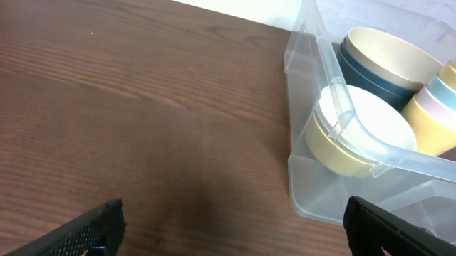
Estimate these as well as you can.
Input: if the hand moves 4 inches straight ahead, does it still fall short of the yellow cup at <436, 137>
Output: Yes.
Input: Distance between end-effector fingertips and the container at <409, 185> in inches?
Output: About 6.2 inches.
Input: What is the lateral distance, with direction, from the gripper tips to the yellow cup at <436, 137> in inches?
Output: Right: 9.8 inches.
